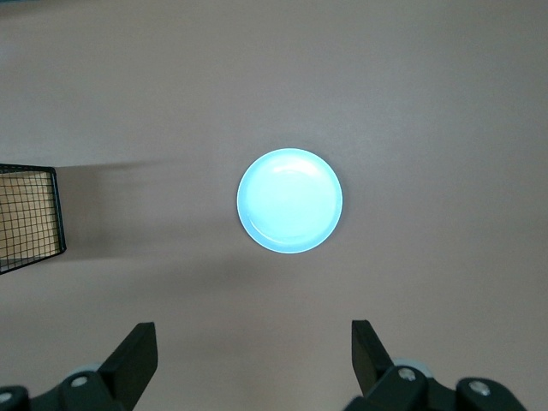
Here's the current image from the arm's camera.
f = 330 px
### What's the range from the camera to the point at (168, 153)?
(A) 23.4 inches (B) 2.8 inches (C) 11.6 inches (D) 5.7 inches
A

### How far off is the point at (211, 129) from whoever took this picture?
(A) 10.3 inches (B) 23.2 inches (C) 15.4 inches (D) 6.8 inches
B

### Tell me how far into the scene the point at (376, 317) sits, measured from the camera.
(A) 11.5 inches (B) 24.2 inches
B

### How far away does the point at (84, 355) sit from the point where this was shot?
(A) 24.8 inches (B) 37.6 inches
A

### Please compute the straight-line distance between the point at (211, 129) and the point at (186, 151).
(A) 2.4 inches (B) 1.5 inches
A

